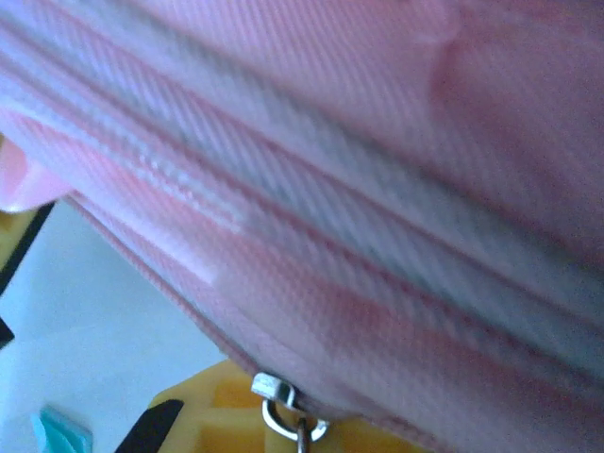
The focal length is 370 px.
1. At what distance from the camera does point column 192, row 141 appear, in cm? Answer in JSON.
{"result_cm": 6.3}
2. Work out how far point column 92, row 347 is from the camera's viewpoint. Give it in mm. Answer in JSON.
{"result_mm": 214}
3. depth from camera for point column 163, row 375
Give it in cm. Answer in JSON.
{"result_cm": 18.5}
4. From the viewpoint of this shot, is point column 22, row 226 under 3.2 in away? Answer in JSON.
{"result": false}
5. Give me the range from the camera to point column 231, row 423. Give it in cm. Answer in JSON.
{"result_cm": 5.9}
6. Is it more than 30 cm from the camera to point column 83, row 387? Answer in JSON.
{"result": false}
